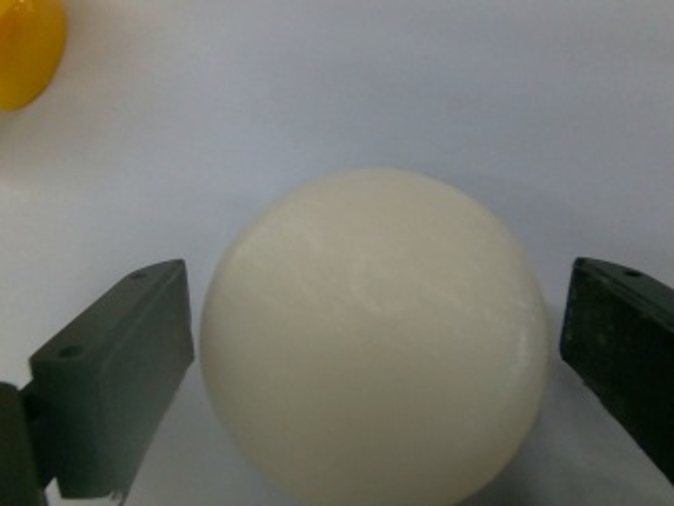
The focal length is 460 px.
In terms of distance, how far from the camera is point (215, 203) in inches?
5.27

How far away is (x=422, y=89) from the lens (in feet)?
0.45

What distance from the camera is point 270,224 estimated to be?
9.1 cm

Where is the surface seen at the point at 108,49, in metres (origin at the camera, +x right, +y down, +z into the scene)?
(-0.079, -0.070, 0.156)

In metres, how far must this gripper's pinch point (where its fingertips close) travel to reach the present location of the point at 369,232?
0.03

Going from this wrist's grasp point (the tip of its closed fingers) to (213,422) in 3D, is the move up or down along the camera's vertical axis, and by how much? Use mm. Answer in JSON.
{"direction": "down", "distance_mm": 37}

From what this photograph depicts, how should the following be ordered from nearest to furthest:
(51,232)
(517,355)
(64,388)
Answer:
1. (64,388)
2. (517,355)
3. (51,232)

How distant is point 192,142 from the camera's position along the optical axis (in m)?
0.14

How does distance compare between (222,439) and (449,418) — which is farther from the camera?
(222,439)

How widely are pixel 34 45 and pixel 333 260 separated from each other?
13.3 cm

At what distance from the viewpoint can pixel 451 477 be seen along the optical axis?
0.08 m

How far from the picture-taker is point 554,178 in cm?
12.3

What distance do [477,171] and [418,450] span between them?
7.9cm

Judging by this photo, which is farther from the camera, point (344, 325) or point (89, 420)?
point (344, 325)

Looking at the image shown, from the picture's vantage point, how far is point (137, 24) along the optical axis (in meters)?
0.16

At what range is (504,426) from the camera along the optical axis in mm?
78

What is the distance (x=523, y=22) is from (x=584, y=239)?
0.07 meters

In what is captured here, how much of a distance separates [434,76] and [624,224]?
0.07m

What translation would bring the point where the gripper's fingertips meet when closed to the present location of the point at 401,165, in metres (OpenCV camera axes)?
(0.010, -0.031, 0.018)

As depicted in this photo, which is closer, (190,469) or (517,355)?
(517,355)

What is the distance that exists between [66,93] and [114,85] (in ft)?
0.06

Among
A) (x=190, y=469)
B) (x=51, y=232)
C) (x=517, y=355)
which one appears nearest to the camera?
(x=517, y=355)

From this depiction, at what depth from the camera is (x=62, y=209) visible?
0.14m

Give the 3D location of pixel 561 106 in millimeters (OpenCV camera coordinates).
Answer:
(64, -41, 129)

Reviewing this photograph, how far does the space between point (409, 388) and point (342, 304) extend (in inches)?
0.74

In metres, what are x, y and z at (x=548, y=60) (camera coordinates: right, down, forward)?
(0.062, -0.057, 0.134)

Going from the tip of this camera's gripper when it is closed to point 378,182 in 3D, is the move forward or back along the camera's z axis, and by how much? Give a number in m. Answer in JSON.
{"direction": "back", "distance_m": 0.022}
